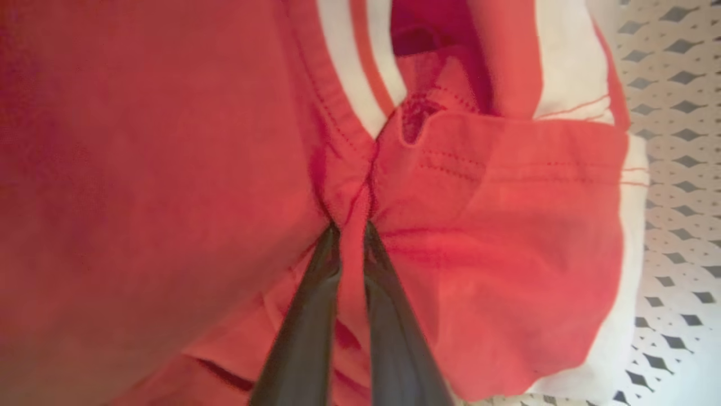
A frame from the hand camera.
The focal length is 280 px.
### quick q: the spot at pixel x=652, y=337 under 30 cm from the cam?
Yes.

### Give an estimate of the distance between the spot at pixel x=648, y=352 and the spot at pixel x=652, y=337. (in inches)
It comes to 0.3 in.

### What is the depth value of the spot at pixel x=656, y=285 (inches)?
Roughly 5.3 in.

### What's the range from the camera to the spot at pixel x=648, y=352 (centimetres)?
About 12.7 cm from the camera.

